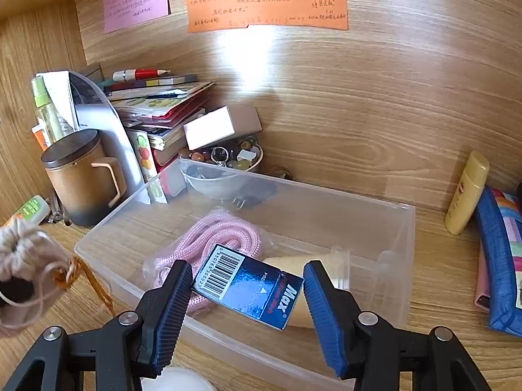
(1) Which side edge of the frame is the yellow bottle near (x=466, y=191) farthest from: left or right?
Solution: left
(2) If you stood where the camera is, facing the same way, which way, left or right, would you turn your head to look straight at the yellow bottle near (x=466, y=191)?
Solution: right
